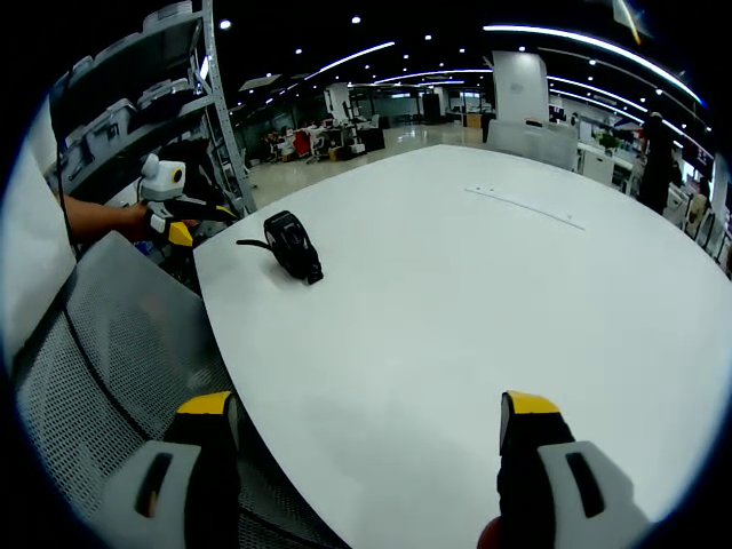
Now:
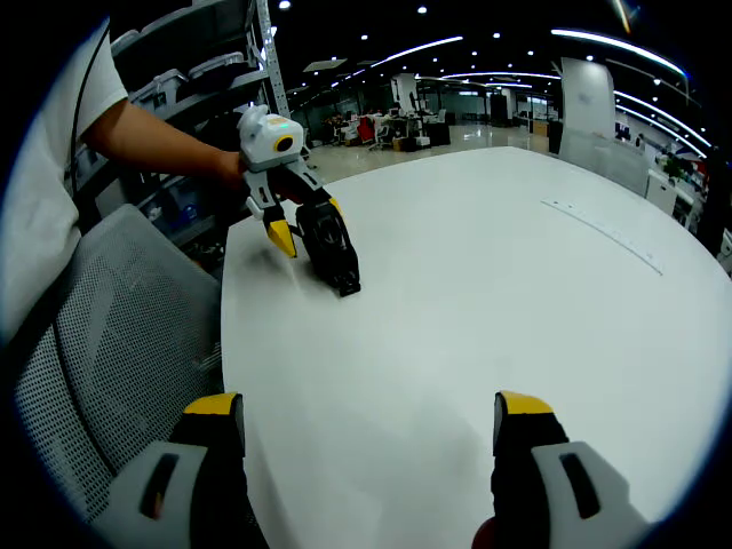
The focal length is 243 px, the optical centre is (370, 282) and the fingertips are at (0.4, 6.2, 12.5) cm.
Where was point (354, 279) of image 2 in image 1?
[318, 269]
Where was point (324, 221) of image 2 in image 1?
[289, 227]
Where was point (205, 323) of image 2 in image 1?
[195, 331]
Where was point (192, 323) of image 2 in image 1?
[184, 331]
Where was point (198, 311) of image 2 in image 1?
[187, 321]
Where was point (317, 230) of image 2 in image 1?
[284, 234]
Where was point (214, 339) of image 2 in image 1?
[205, 344]
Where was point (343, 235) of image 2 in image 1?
[305, 237]
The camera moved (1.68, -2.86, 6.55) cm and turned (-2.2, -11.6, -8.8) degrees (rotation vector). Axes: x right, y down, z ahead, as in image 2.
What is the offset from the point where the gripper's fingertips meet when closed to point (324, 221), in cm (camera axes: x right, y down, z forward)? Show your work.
In image 1: (289, 227)
Lens distortion: too large to triangulate
Estimated depth ≈ 24.6 cm
Right of the camera ≈ -4.9 cm
Down from the camera ≈ -6.4 cm
Offset = (right, down, depth) − fingertips = (-4.9, -6.4, 24.6) − (0.4, 6.2, 12.5) = (-5.3, -12.6, 12.1) cm
If I closed now, would that point be between the fingertips? no
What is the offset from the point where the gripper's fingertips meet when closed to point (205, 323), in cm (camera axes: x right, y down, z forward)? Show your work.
In image 1: (195, 331)
Lens distortion: too large to triangulate
Estimated depth ≈ 26.0 cm
Right of the camera ≈ -21.5 cm
Down from the camera ≈ 5.3 cm
Offset = (right, down, depth) − fingertips = (-21.5, 5.3, 26.0) − (0.4, 6.2, 12.5) = (-21.9, -0.9, 13.5) cm
If I closed now, would that point be between the fingertips? no
